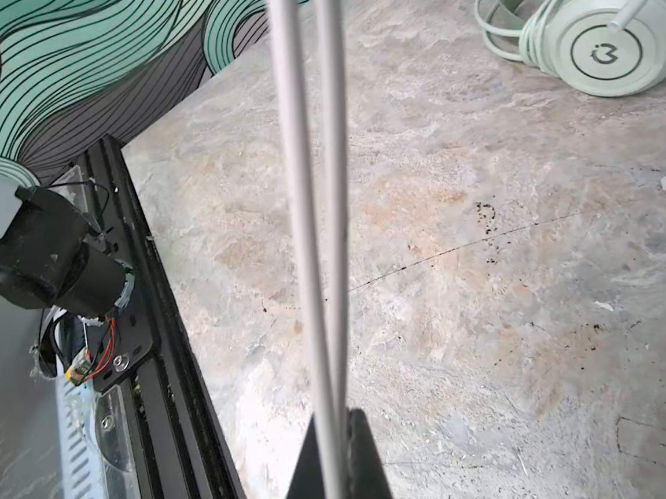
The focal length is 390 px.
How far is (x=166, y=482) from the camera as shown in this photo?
347 mm

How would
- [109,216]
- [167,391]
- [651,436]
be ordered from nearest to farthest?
[651,436] → [167,391] → [109,216]

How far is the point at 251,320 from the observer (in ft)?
1.253

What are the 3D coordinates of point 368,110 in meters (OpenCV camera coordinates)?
(0.043, -0.156, 0.451)

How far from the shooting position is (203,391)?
14.63 inches

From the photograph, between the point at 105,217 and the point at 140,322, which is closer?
the point at 140,322

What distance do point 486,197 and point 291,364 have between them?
0.724ft

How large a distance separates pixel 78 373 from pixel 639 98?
1.905 feet

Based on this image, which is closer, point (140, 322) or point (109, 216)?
point (140, 322)

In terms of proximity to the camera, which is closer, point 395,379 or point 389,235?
point 395,379

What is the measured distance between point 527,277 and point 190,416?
30.6 centimetres

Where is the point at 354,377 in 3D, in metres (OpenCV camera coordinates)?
(0.018, 0.094, 0.324)

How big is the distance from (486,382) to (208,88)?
0.547 metres

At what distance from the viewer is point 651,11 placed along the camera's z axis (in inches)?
10.57

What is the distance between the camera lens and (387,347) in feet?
1.064

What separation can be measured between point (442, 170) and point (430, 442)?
8.71 inches

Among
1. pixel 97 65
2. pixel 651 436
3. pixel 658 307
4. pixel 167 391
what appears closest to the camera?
pixel 651 436

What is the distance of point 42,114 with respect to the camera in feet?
1.895

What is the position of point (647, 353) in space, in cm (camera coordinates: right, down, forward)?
(20.6, 6.2, 26.2)

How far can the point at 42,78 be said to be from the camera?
54.8 centimetres

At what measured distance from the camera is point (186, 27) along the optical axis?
0.600 m

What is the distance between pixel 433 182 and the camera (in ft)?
1.235

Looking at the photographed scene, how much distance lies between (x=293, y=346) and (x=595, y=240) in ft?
0.843
